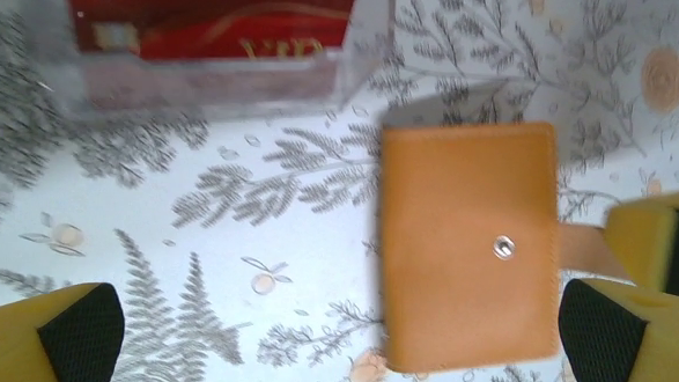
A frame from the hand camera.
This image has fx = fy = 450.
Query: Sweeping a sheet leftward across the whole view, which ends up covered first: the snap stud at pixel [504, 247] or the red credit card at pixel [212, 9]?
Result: The snap stud.
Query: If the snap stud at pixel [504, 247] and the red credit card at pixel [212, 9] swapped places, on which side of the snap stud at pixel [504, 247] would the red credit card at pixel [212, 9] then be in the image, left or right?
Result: Right.
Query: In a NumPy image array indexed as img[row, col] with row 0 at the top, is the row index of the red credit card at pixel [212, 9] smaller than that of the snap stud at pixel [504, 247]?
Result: Yes.
